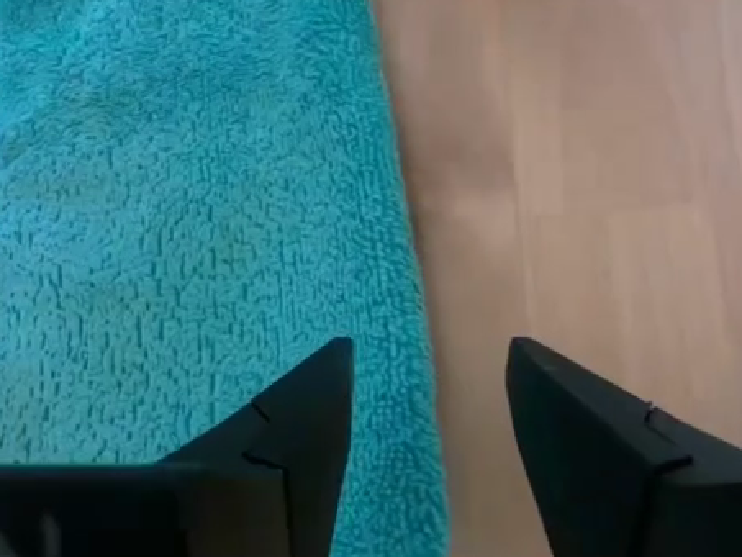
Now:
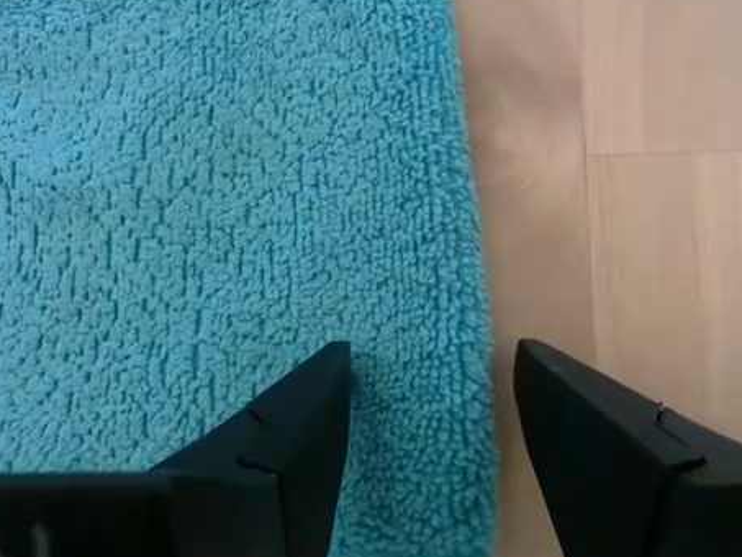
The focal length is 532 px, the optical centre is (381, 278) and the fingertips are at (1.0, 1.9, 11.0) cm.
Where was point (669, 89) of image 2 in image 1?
[584, 160]
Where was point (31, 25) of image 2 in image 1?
[65, 153]
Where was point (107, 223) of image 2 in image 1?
[136, 310]
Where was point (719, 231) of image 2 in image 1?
[629, 272]
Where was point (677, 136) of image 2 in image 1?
[592, 201]
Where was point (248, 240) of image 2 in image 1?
[246, 313]
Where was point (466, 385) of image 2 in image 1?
[415, 420]
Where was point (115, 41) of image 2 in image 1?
[131, 160]
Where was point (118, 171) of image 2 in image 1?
[141, 266]
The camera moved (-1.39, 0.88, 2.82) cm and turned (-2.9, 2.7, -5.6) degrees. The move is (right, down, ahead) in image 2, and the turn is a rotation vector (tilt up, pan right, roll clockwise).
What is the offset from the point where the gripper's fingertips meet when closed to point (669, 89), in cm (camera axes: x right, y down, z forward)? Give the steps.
Match in image 1: (584, 160)
Lens distortion: small
Without the rotation = (584, 160) rotated by (2.9, -2.7, 5.6) degrees = (570, 153)
Shift in x = 570 - 669 = -99 px
Pixels from centre = 570 - 381 = 189 px
Depth = (focal length · move right - pixels from centre · move ahead) / shift = (532 · (-1.39) - 189 · 2.82) / (-99) = (-739.48 - 532.98) / (-99) = -1272.46 / (-99) = 12.9 cm
Right of the camera = (x - centre x) · depth / focal length = (669 - 381) · 12.9 / 532 = 7.0 cm
Down from the camera = (y - centre y) · depth / focal length = (89 - 278) · 12.9 / 532 = -4.6 cm
Offset = (right, down, depth) - fingertips = (7.0, -4.6, 12.9) - (1.0, 1.9, 11.0) = (6.0, -6.5, 1.9) cm
Would the fingertips close on that exact spot? no
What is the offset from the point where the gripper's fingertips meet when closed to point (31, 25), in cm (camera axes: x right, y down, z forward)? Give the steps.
Match in image 1: (65, 153)
Lens distortion: small
Without the rotation = (65, 153) rotated by (2.9, -2.7, 5.6) degrees = (41, 87)
Shift in y = 87 - 25 = 62 px
Pixels from centre = 87 - 278 = -191 px
Depth = (focal length · move down - pixels from centre · move ahead) / shift = (532 · 0.88 - (-191) · 2.82) / 62 = (468.16 - (-538.62)) / 62 = 1006.78 / 62 = 16.2 cm
Right of the camera ≈ -10.8 cm
Down from the camera ≈ -7.9 cm
Offset = (right, down, depth) - fingertips = (-10.8, -7.9, 16.2) - (1.0, 1.9, 11.0) = (-11.8, -9.8, 5.2) cm
Would the fingertips close on that exact spot? no
